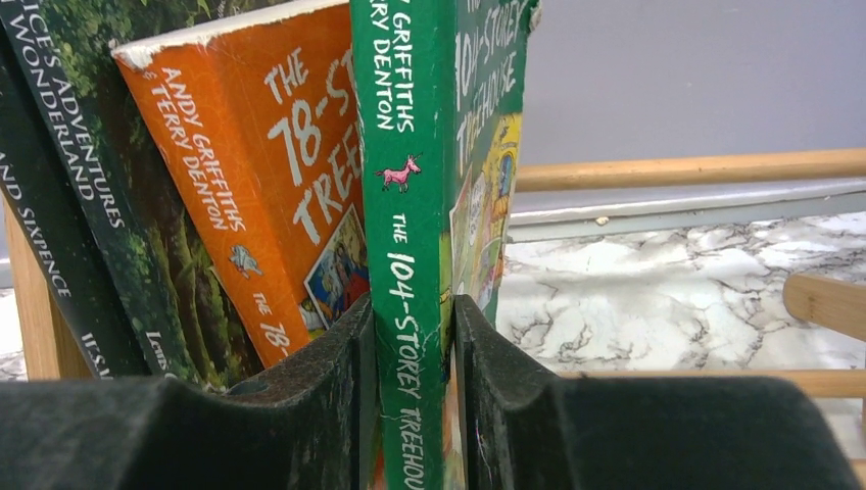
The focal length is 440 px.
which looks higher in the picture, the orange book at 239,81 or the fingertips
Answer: The orange book at 239,81
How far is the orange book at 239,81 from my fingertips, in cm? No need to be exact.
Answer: 8
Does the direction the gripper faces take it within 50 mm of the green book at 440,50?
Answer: Nope
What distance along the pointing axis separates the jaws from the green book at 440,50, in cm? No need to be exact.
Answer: 1
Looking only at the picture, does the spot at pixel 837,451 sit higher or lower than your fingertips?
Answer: Lower
